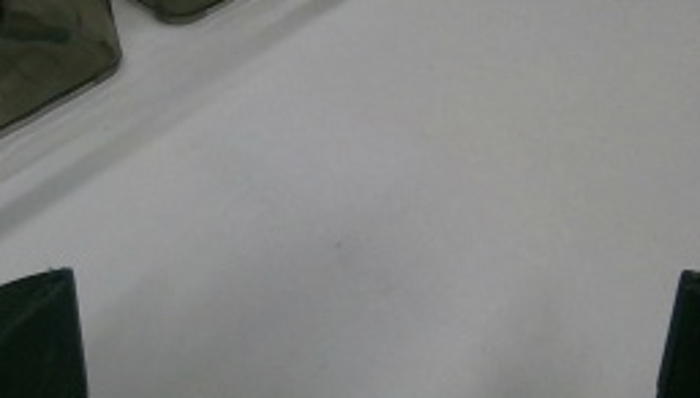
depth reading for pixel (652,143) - 0.198 m
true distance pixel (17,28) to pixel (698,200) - 0.201 m
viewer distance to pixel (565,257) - 0.163 m
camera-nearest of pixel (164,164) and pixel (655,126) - Pixel (164,164)
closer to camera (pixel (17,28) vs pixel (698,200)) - Pixel (17,28)
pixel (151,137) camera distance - 0.176 m
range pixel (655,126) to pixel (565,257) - 0.071 m
